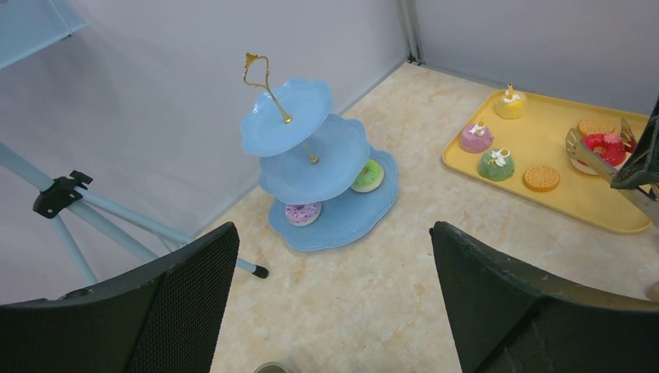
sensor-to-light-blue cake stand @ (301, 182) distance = 55.8 centimetres.
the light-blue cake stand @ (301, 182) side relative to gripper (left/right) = Left.
